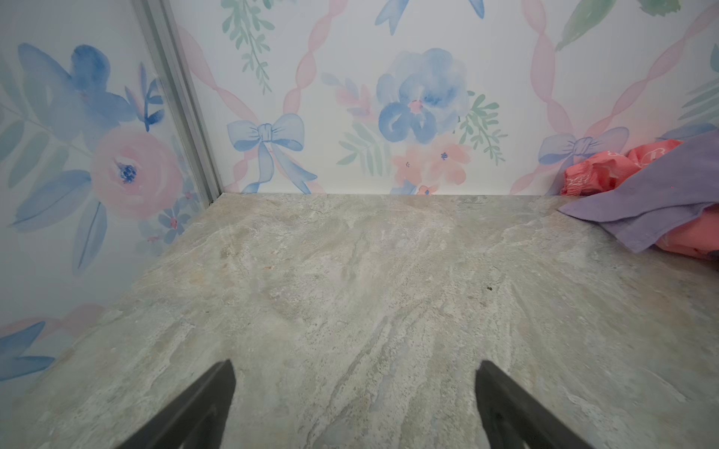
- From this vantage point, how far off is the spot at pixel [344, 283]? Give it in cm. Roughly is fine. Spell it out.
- Twenty-nine centimetres
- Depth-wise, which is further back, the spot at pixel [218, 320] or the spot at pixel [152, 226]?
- The spot at pixel [152, 226]
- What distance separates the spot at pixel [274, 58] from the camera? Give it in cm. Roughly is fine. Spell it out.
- Forty centimetres
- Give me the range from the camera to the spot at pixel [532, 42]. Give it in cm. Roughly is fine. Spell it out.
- Thirty-eight centimetres
